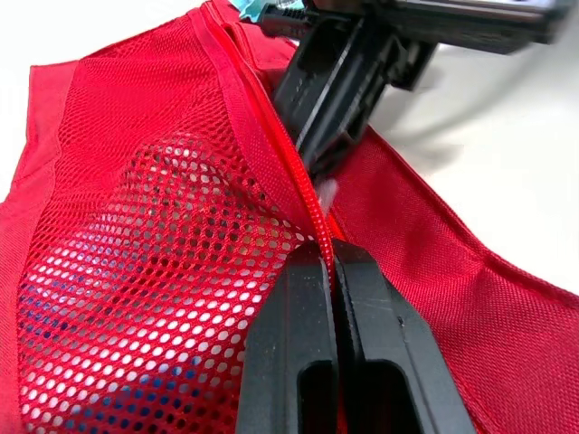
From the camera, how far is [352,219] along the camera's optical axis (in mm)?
132

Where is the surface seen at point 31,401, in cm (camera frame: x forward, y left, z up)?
(9.4, 7.0, -5.0)

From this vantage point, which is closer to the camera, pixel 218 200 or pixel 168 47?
pixel 218 200

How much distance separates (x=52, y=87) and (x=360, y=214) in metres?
0.215

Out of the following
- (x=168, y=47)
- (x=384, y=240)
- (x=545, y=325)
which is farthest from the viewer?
(x=168, y=47)

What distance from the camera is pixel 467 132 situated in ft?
0.452

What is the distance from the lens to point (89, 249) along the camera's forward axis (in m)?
0.120

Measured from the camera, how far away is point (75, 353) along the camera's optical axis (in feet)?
0.328

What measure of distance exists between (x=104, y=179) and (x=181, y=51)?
8.9cm

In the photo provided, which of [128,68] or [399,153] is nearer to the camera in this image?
[399,153]

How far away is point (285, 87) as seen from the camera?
0.119 m

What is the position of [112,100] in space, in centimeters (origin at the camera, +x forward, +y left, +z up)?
(19.3, 9.8, 6.4)

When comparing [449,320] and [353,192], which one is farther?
[353,192]

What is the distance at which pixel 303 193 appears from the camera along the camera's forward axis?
0.089 meters

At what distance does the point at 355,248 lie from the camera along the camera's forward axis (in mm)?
82

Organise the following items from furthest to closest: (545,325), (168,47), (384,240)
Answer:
(168,47), (384,240), (545,325)

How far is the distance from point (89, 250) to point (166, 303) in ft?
0.138

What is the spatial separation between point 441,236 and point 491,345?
0.117 feet

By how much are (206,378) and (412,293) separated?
6.3cm

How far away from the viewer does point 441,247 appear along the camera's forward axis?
0.368 feet

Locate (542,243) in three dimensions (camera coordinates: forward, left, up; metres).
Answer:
(0.100, -0.071, -0.007)

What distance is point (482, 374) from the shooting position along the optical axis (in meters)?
0.089

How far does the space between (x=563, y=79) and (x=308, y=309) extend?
15.0 centimetres
